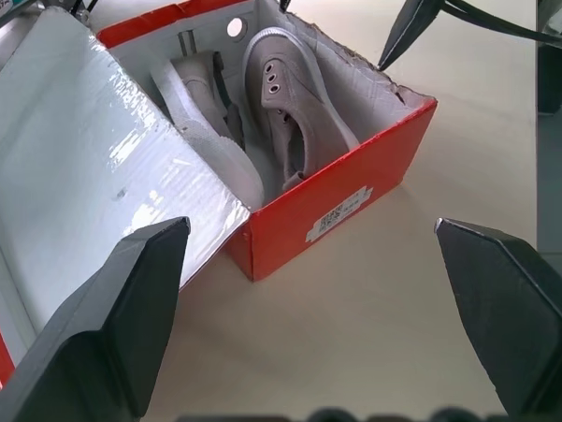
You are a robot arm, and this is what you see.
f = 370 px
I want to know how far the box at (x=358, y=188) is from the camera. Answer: 24.3 centimeters
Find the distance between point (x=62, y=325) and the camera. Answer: 6.1 centimeters
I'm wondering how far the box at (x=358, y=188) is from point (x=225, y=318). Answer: 11.9 centimeters
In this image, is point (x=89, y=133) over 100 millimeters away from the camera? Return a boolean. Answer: True
